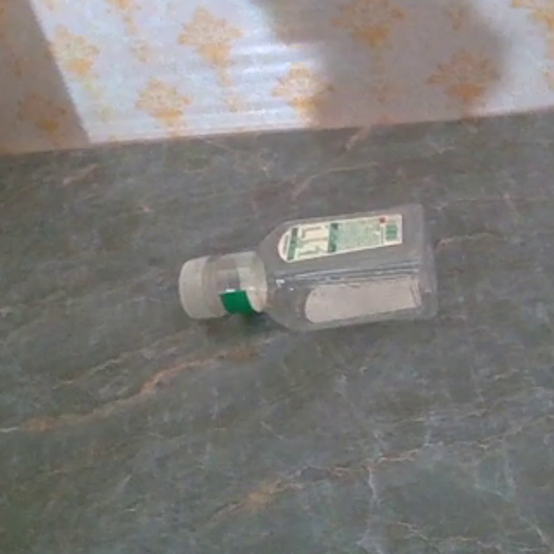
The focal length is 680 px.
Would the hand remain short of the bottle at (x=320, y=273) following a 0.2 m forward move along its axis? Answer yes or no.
Yes.
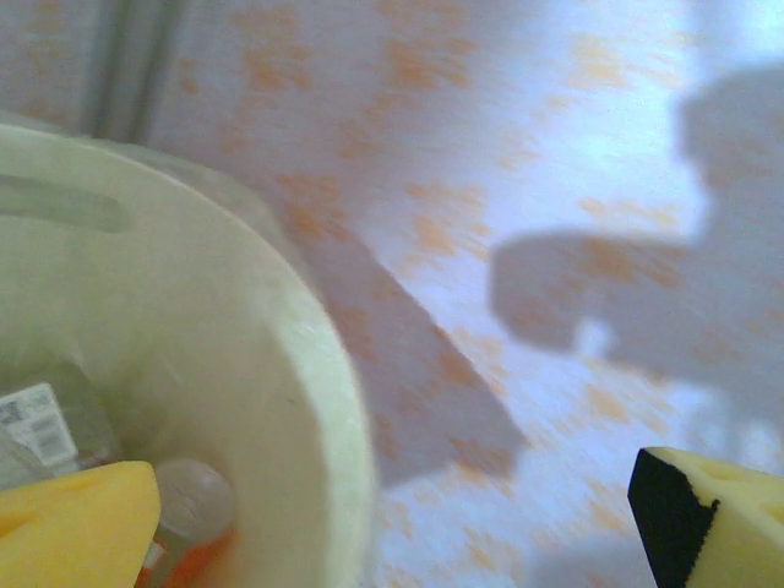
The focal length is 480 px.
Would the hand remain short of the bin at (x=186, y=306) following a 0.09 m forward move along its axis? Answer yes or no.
Yes.
